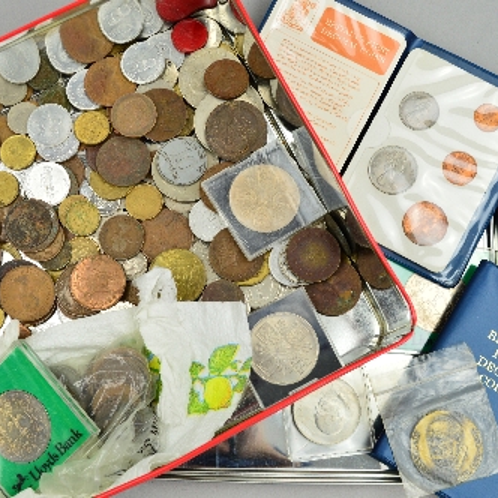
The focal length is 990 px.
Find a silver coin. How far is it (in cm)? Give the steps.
Pixel: (284, 348)
Edge pixels: (281, 312), (285, 384)
Apparent size = √((285 − 281)² + (384 − 312)²) = 72 px
Physical size ≈ 3.6 cm
Depth = focal length × physical size / apparent size = 990 × 3.6 / 72 = 49.5 cm
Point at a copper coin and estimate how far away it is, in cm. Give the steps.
Pixel: (236, 131)
Edge pixels: (207, 143), (263, 119)
Apparent size = √((263 − 207)² + (143 − 119)²) = 61 px
Physical size ≈ 3.2 cm
Depth = focal length × physical size / apparent size = 990 × 3.2 / 61 = 51.9 cm
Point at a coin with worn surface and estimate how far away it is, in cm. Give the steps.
Pixel: (446, 447)
Edge pixels: (431, 411), (462, 482)
Apparent size = √((462 − 431)² + (482 − 411)²) = 77 px
Physical size ≈ 4.1 cm
Depth = focal length × physical size / apparent size = 990 × 4.1 / 77 = 52.7 cm
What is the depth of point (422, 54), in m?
0.55
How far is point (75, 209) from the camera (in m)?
0.53
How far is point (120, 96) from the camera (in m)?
0.53
